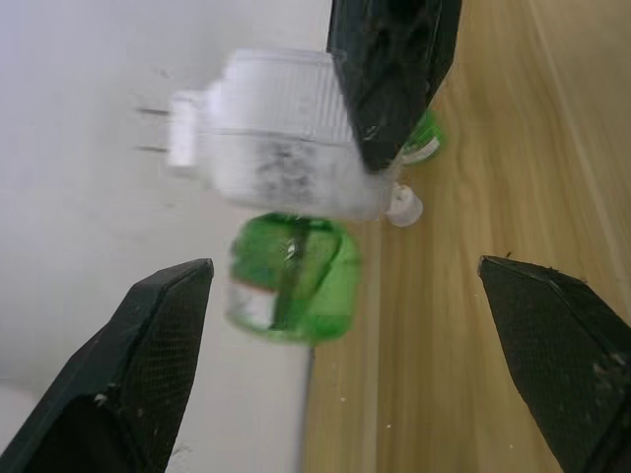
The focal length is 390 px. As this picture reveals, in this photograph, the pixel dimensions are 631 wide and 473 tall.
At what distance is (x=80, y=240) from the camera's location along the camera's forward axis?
191mm

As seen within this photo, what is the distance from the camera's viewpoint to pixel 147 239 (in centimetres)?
21.9

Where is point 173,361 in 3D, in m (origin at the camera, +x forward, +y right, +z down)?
(0.073, -0.026, 0.025)

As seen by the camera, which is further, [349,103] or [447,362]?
[447,362]

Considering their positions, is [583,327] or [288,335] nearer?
[583,327]

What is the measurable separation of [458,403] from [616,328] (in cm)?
16.6

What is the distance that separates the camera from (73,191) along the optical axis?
194 millimetres

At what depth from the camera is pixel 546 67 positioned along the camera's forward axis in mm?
284

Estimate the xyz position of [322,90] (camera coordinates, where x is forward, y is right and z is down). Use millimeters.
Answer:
(97, 2, -35)

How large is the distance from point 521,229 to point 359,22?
192mm

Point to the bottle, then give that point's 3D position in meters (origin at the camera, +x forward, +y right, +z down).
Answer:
(291, 277), at (0.115, -0.006, 0.014)

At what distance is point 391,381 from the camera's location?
0.241 meters

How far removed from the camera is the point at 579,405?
65mm

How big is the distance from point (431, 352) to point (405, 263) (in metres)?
0.067

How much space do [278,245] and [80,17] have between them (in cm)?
20.3

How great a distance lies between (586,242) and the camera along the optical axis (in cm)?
20.8

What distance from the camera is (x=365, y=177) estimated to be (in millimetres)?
100
